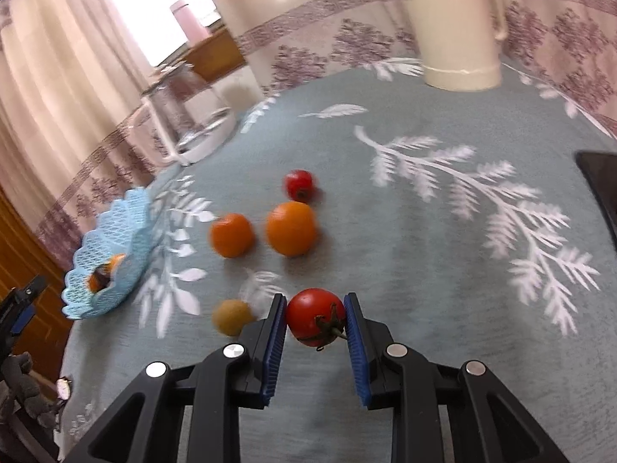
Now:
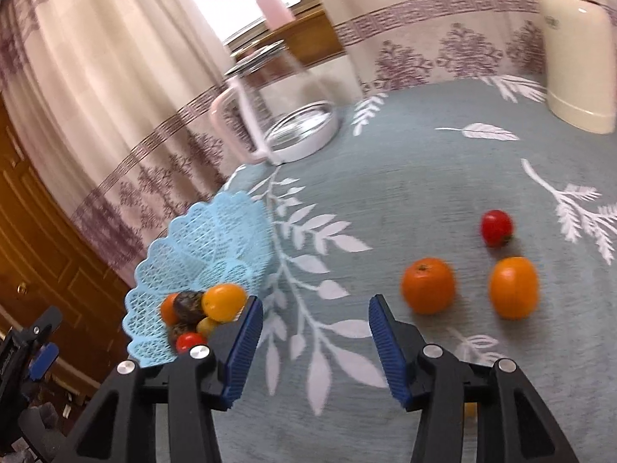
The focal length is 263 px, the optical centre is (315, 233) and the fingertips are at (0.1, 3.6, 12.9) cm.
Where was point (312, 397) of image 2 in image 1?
[159, 326]
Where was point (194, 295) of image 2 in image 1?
[106, 266]
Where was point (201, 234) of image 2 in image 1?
[119, 224]
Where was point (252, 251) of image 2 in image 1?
[149, 231]
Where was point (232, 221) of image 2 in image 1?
[138, 211]
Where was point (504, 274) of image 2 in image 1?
[276, 217]
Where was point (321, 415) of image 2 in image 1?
[161, 338]
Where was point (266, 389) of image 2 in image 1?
[138, 324]
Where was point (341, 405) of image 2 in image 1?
[172, 330]
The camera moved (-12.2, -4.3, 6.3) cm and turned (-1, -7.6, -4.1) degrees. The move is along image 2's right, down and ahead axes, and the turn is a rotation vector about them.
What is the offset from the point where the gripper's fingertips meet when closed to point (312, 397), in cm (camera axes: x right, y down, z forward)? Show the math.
In image 1: (159, 326)
Lens distortion: too large to triangulate
Depth ≈ 16.3 cm
Right of the camera ≈ -0.2 cm
Down from the camera ≈ 11.8 cm
From the fingertips = (right, down, depth) − fingertips = (-0.2, 11.8, 16.3) − (0.1, 3.6, 12.9) = (-0.3, 8.2, 3.4) cm
Would closing now pinch that exact spot? no
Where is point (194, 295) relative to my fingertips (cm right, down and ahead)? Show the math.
In image 1: (106, 266)
Lens distortion: large, but it has little effect on this depth
Without the rotation = (106, 266) rotated by (1, 7.6, 4.1) degrees = (157, 246)
Disparity in y = 246 − 295 = -49 px
Pixels from centre = 246 − 233 = 13 px
Depth = (focal length × move down − pixels from centre × move ahead) / disparity = (263 × (-4.3) − 13 × 6.3) / (-49) = (-1130.9 − 81.9) / (-49) = -1212.8 / (-49) = 24.8 cm
Right of the camera ≈ -12.7 cm
Down from the camera ≈ 6.4 cm
From the fingertips = (right, down, depth) − fingertips = (-12.7, 6.4, 24.8) − (0.1, 3.6, 12.9) = (-12.8, 2.8, 11.9) cm
Would closing now pinch that exact spot? no
